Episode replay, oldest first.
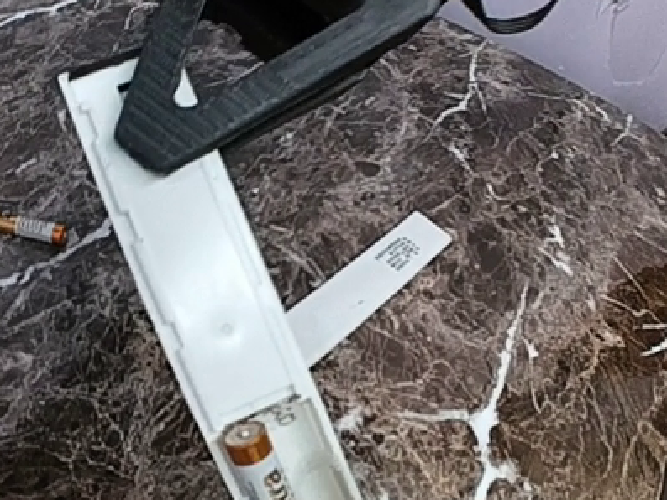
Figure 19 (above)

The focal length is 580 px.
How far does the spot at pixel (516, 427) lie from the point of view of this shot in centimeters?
26.7 centimetres.
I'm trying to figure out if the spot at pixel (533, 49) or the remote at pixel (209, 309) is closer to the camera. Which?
The remote at pixel (209, 309).
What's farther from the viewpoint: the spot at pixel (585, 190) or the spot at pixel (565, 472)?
The spot at pixel (585, 190).
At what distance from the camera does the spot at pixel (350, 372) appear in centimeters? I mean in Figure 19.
26.7 centimetres.
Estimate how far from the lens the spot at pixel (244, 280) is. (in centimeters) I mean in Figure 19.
12.9 centimetres.
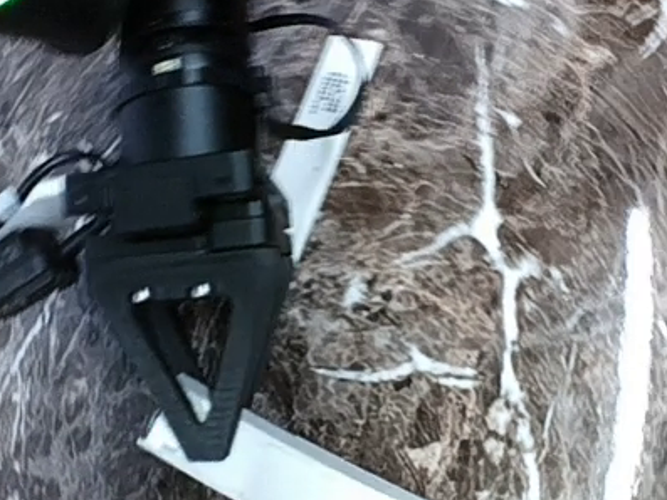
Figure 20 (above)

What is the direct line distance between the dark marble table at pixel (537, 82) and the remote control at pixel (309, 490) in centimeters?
21.8 centimetres.
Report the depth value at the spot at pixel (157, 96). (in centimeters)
19.1 centimetres.
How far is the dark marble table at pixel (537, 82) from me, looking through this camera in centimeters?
27.4 centimetres.
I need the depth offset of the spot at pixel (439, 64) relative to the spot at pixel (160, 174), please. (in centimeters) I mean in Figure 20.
12.3 centimetres.
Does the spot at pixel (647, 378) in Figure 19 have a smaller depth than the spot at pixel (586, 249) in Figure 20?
No.
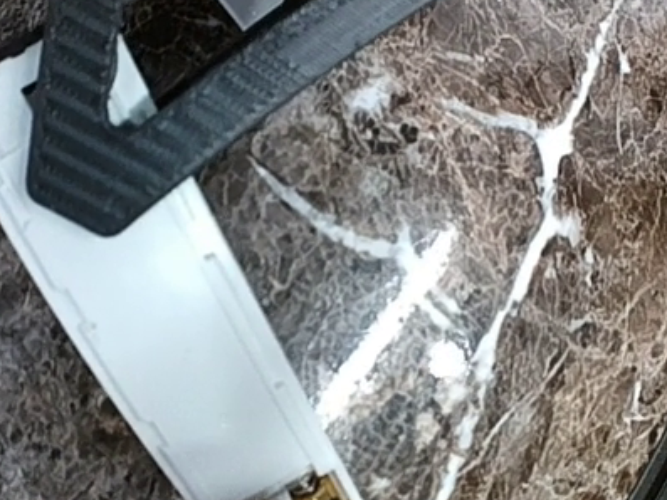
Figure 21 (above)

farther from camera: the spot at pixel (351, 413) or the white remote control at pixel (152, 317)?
The spot at pixel (351, 413).
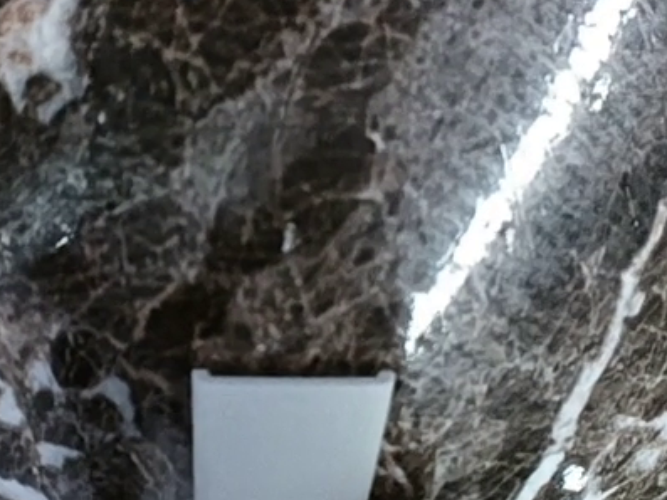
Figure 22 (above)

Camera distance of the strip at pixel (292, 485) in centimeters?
8.6 centimetres.
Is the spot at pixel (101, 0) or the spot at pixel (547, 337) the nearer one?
The spot at pixel (101, 0).
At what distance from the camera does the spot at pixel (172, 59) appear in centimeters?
6.5 centimetres.
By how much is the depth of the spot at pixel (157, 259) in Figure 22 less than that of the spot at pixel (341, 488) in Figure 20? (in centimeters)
12.1 centimetres.
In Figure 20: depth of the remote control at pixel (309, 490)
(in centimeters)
19.5 centimetres.
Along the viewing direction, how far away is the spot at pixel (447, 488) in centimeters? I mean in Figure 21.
15.8 centimetres.
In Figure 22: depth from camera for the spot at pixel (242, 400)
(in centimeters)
8.2 centimetres.
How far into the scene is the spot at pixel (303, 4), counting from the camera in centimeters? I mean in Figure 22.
6.6 centimetres.
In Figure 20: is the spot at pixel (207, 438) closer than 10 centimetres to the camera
No.
